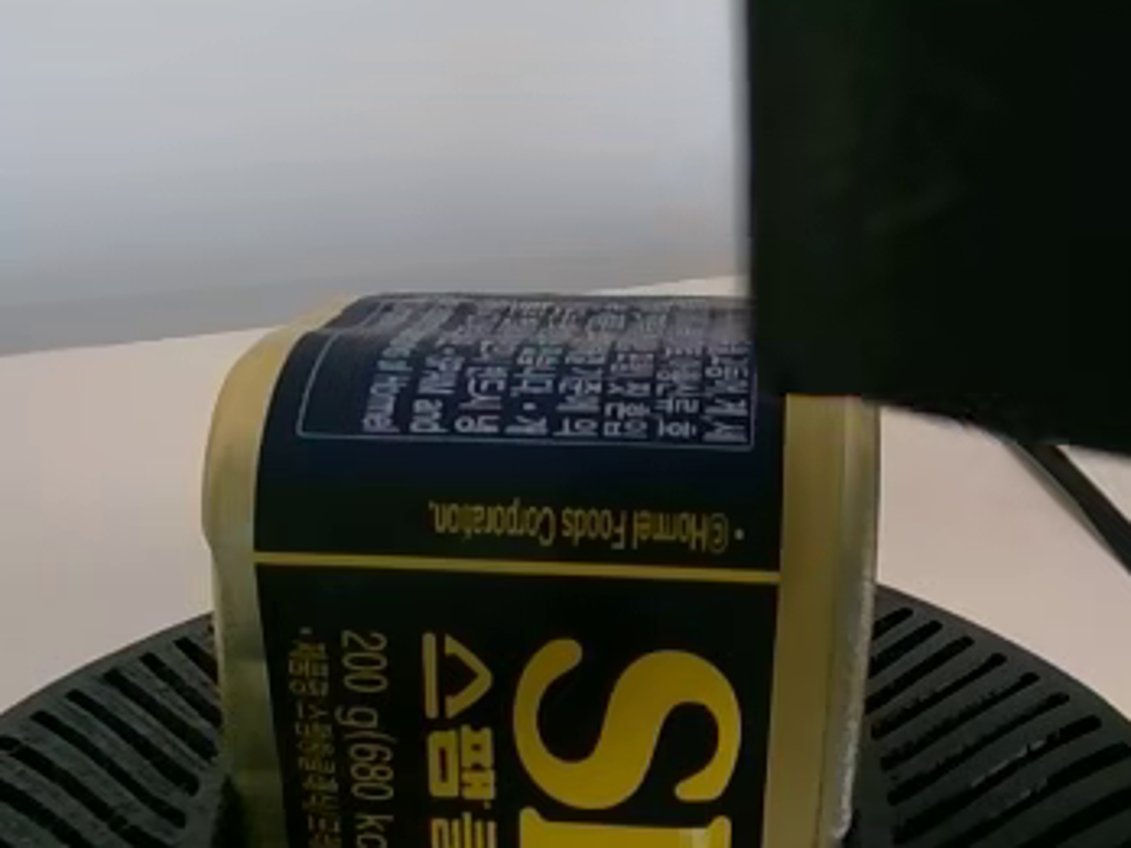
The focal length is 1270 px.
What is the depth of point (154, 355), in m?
0.418
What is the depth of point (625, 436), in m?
0.088
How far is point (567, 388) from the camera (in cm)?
9.1
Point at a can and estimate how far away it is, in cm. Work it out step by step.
Position in the image: (541, 566)
Opposite edges: (232, 758), (847, 814)
Span in the image = sqrt((847 - 232)**2 + (814 - 758)**2) = 618 px
Real span ~ 4.6 cm
Depth = focal length * real span / span in the image = 1270 * 4.6 / 618 = 9.5 cm
